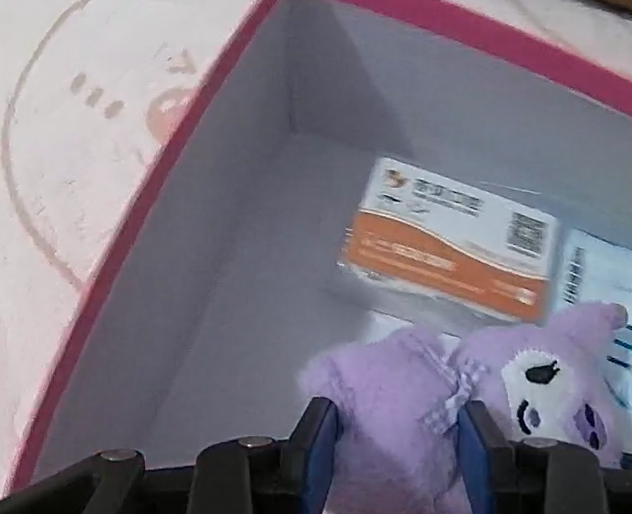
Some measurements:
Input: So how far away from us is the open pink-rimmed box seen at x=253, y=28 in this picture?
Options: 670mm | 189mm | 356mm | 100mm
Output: 189mm
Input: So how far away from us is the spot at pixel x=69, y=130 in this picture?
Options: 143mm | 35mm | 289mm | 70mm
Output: 289mm
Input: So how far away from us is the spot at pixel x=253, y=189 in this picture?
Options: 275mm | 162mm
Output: 275mm
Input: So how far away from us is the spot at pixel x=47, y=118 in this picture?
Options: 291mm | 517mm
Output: 291mm
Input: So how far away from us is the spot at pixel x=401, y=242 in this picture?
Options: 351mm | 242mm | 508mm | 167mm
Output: 242mm
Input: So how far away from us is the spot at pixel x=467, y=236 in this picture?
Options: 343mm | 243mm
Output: 243mm
